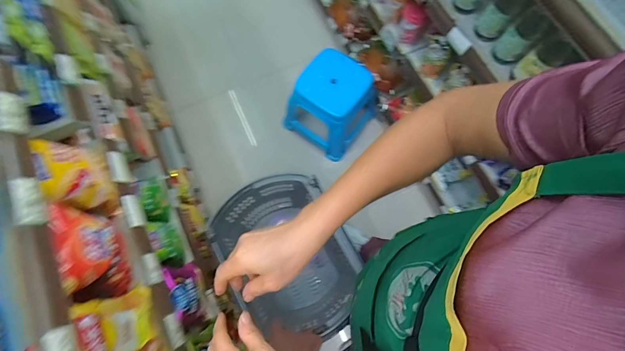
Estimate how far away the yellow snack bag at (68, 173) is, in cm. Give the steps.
Opposite edges: (28, 141), (116, 211)
Real size: about 21.2 cm
Size in pixels = sqrt((116 - 28)^2 + (211 - 141)^2) = 112 px
Focal length: about 320 px
Distance from the camera = focal length * real size / size in pixels = 320 * 21.2 / 112 = 60.6 cm
